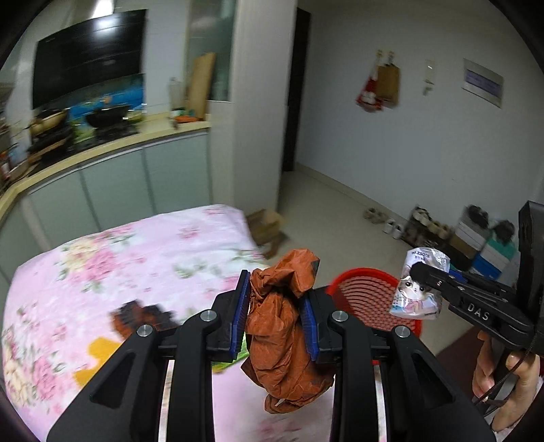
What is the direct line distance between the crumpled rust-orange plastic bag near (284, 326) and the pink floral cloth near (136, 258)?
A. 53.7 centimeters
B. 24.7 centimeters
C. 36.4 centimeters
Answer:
C
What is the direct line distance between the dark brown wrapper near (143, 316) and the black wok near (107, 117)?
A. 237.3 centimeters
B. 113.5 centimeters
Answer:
B
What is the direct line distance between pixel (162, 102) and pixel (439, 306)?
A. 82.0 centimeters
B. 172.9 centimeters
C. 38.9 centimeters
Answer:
B
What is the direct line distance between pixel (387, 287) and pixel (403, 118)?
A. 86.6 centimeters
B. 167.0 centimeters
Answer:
B
